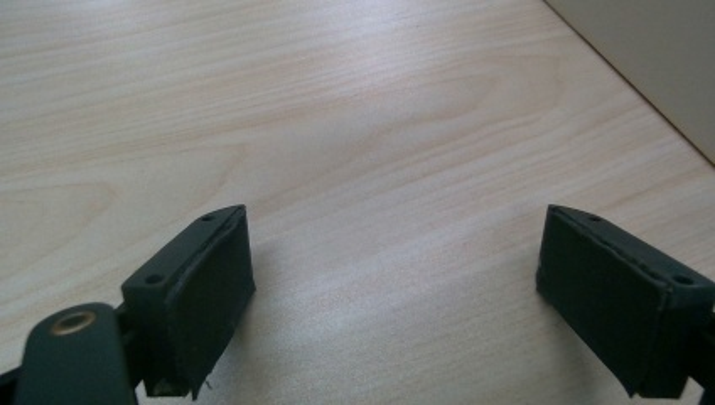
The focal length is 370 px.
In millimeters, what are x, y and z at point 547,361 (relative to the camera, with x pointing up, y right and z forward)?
(-40, 48, 91)

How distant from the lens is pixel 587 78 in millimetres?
140

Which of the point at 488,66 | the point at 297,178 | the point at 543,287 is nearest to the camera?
the point at 543,287

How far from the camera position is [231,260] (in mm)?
77

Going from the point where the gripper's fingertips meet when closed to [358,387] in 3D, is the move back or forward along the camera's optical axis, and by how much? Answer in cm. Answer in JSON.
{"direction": "back", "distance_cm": 2.5}

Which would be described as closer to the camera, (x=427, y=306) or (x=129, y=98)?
(x=427, y=306)

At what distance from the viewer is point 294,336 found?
9.4 centimetres

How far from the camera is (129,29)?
15.4cm

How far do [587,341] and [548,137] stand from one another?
7.5cm

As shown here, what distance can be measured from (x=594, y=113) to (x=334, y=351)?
121mm

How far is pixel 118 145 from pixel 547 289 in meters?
0.139

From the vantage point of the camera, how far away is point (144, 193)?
0.115 m

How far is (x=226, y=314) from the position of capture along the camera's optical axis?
0.075 meters

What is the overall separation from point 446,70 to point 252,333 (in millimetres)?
115

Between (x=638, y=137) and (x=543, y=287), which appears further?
(x=638, y=137)

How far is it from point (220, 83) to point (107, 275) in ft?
0.254

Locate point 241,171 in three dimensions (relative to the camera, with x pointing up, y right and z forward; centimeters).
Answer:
(1.0, -3.8, 11.9)

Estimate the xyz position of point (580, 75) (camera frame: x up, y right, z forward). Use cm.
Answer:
(4.9, 8.6, 14.1)

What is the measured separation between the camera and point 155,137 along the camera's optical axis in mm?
126

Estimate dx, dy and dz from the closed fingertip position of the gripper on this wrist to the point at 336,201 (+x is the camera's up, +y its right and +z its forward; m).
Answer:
(0.008, -0.016, 0.000)

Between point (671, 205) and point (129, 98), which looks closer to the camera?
point (671, 205)

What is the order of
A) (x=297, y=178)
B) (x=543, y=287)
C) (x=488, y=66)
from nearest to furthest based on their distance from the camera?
(x=543, y=287)
(x=297, y=178)
(x=488, y=66)

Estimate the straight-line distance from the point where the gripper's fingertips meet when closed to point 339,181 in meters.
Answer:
0.021

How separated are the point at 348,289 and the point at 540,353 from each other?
0.169ft

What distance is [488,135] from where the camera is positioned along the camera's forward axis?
0.414ft

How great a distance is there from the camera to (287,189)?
116mm

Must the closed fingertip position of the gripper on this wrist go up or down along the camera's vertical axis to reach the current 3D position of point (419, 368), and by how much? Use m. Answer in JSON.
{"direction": "down", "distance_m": 0.034}
